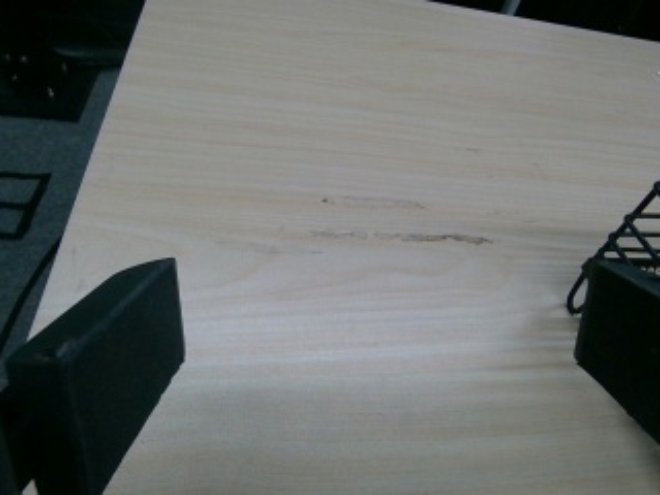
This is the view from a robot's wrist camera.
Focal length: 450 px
camera to the point at column 166, row 221 distance pls
(A) 21.4 centimeters
(B) 9.8 centimeters
(A) 21.4 centimeters
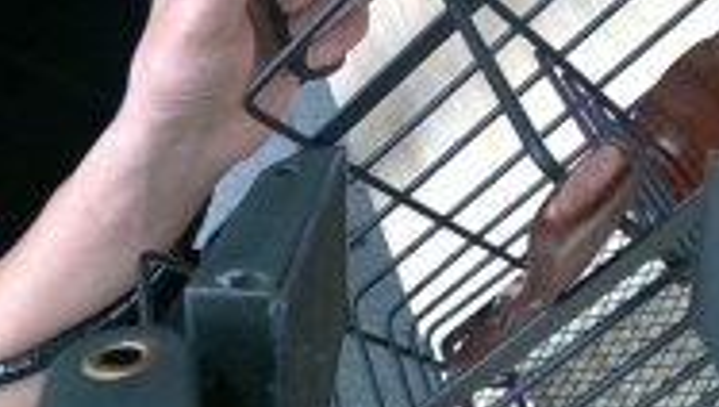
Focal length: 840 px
camera to the point at column 94, row 186 distance pls
(A) 35.1 centimeters
(B) 7.6 centimeters
(C) 75.4 centimeters
(D) 16.3 centimeters
(A) 35.1 centimeters
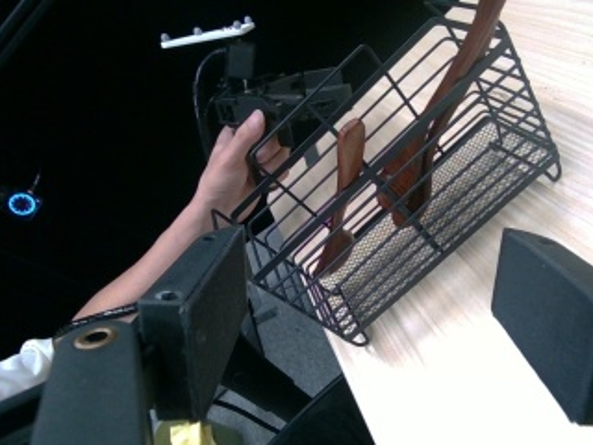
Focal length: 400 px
camera to the point at column 134, row 45 distance pls
(A) 93.9 centimeters
(B) 205.2 centimeters
(C) 42.9 centimeters
(A) 93.9 centimeters
